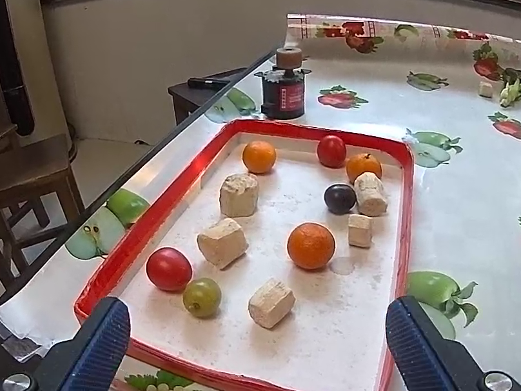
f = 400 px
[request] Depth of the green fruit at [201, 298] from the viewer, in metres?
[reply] 0.255 metres
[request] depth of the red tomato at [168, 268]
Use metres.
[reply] 0.275 metres
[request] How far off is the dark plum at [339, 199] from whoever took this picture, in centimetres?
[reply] 34.5 centimetres
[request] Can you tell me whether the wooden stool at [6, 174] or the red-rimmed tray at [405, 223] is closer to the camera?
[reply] the red-rimmed tray
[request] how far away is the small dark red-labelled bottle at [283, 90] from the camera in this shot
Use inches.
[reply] 19.8 inches
